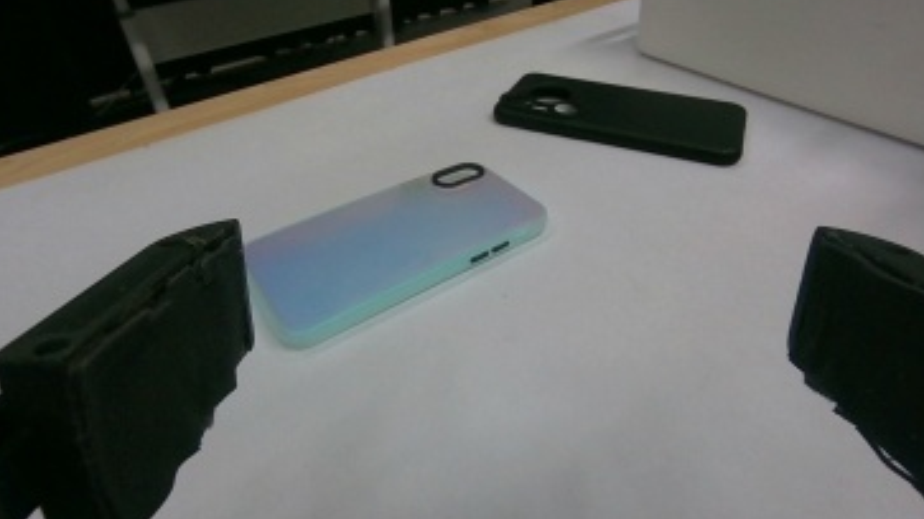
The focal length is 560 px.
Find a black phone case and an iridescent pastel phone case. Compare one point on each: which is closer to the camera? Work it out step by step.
Black phone case: pixel (622, 118), depth ≈ 37.2 cm
Iridescent pastel phone case: pixel (398, 248), depth ≈ 27.0 cm
Comparison: 27.0 < 37.2
Closer: iridescent pastel phone case
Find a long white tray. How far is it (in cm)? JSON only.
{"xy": [831, 26], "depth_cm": 35.8}
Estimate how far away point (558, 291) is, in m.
0.257
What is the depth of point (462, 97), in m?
0.425
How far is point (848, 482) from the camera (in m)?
0.183
